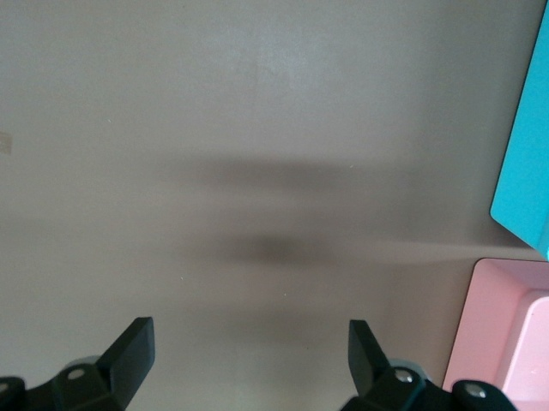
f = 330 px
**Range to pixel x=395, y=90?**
33.7 cm

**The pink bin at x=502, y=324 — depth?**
32.8 cm

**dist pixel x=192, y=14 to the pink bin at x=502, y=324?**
43.4 cm

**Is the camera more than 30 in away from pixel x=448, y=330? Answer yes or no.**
No

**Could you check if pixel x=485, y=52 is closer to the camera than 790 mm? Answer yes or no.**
Yes

